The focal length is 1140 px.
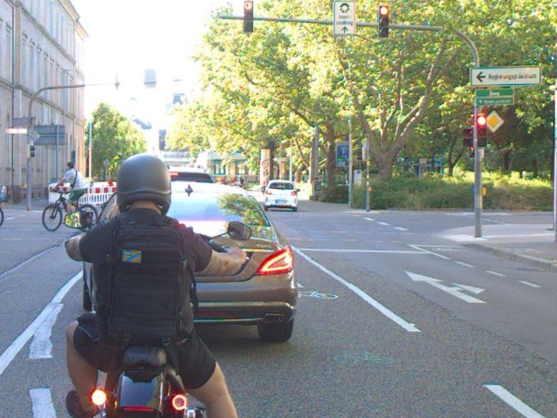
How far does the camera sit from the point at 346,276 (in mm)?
17851

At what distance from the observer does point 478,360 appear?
9.88 m

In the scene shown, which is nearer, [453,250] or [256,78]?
[453,250]

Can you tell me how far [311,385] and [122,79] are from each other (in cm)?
4441

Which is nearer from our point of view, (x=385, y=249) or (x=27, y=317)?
(x=27, y=317)

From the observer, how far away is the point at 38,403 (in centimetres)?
776

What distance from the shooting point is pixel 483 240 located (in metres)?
29.1

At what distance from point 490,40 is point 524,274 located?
32.6 metres

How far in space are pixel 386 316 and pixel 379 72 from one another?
140ft

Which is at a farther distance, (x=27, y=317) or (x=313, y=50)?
(x=313, y=50)

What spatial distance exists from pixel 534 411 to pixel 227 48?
68516mm

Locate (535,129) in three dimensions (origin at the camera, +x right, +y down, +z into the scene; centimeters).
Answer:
(1408, -417, 6367)

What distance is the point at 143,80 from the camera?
51.4 metres

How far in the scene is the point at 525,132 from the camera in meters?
64.0

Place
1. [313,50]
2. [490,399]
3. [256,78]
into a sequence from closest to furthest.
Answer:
[490,399] → [313,50] → [256,78]

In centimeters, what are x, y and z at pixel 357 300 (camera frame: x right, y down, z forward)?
(97, 109, 1428)

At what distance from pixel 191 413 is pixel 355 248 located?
20631 mm

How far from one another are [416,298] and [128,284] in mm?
10288

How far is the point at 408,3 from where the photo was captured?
4954 cm

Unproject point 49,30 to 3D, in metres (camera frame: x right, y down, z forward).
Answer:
(-14.94, -11.15, 73.55)

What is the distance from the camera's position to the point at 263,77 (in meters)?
70.5

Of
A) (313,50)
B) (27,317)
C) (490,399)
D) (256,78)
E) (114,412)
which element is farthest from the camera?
(256,78)

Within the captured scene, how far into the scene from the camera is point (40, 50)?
6804 cm
